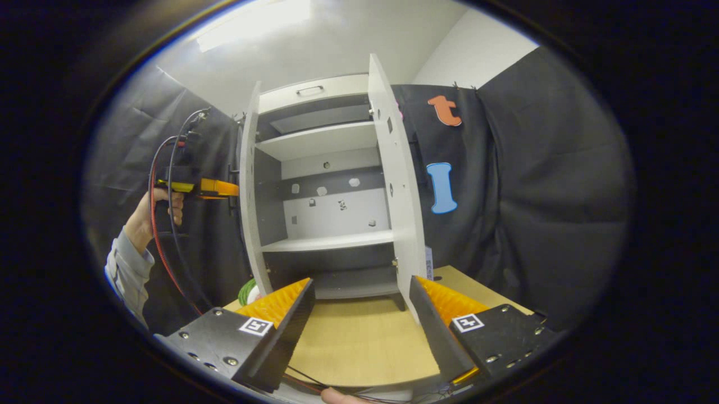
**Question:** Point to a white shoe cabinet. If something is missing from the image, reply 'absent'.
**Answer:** (x=323, y=140)

